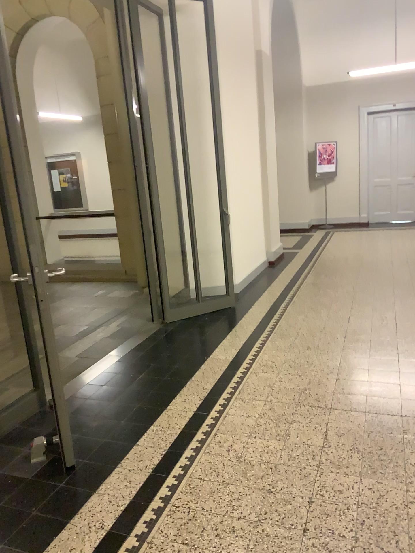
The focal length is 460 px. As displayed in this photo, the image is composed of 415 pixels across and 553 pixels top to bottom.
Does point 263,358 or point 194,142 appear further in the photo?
point 194,142

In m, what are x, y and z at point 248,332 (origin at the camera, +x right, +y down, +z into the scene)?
(0.38, 0.56, 4.15)

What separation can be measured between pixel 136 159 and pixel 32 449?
2.70 m

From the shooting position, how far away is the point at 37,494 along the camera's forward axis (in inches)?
88.1

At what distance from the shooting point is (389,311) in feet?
14.3

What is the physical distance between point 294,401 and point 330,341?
1.05 meters

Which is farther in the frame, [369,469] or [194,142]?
[194,142]

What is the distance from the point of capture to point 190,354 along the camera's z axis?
12.5 ft

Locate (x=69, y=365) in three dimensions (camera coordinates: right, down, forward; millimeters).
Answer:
(-1115, 768, 3730)

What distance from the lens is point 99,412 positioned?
9.69 feet

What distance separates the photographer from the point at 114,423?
2818mm

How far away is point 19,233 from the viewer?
2.93 meters

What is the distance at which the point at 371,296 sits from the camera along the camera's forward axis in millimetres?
4867

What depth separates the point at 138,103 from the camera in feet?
13.7

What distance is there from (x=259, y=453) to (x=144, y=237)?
2623mm

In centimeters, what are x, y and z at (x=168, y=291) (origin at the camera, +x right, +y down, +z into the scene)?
(-40, 22, 486)

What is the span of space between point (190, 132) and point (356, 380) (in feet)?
9.17

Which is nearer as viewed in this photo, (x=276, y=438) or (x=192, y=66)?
(x=276, y=438)

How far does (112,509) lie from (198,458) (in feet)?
1.70

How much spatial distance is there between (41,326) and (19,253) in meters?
0.90

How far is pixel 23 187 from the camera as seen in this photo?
2959mm

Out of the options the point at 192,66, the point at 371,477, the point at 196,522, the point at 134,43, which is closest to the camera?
the point at 196,522

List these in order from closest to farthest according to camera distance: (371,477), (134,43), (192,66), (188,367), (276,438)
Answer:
(371,477)
(276,438)
(188,367)
(134,43)
(192,66)
